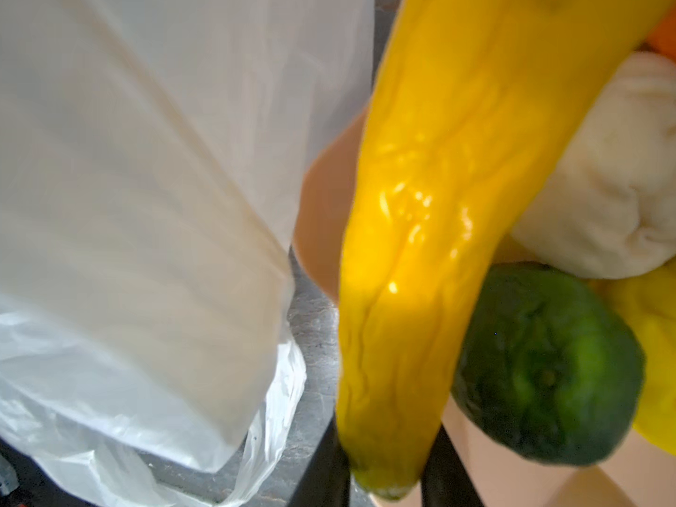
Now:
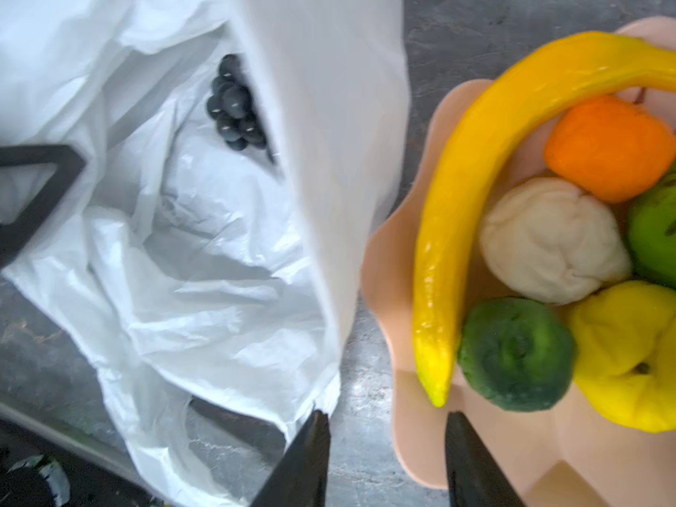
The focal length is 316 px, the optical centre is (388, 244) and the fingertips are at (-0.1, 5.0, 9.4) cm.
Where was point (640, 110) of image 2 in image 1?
out of view
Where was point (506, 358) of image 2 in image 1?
[520, 387]
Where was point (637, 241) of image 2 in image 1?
out of view
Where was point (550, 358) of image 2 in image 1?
[602, 394]
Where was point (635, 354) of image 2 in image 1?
out of view
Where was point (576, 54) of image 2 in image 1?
out of view
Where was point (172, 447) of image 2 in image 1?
[104, 448]
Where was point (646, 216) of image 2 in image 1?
out of view
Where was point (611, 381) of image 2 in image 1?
out of view
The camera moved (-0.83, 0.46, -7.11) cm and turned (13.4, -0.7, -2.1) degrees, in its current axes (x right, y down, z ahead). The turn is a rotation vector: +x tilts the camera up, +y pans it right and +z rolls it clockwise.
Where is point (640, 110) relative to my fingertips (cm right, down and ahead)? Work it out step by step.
In image 1: out of view, so can't triangulate
Depth: about 14.2 cm
Right of the camera: about 11.4 cm
Down from the camera: about -5.7 cm
Offset = (right, down, depth) - fingertips = (11.4, -5.7, 14.2) - (-0.1, 5.0, 9.4) = (11.5, -10.7, 4.8) cm
Would the fingertips close on that exact spot? no
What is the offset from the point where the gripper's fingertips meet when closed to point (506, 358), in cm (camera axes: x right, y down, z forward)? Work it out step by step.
In image 1: (520, 387)
Lens distortion: small
With the camera's turn undone = (520, 387) rotated by (-13.4, 0.7, 2.1) degrees = (538, 496)
Parallax in y = 496 - 358 = 138 px
Pixels from centre = 496 - 244 = 252 px
Depth = (focal length * move down - pixels from centre * move ahead) / parallax = (316 * 0.46 - 252 * (-7.11)) / 138 = (145.36 - (-1791.72)) / 138 = 1937.08 / 138 = 14.0 cm
Right of the camera: about 5.3 cm
Down from the camera: about 4.8 cm
Offset = (right, down, depth) - fingertips = (5.3, 4.8, 14.0) - (-0.1, 5.0, 9.4) = (5.4, -0.2, 4.6) cm
Would the fingertips close on that exact spot? no
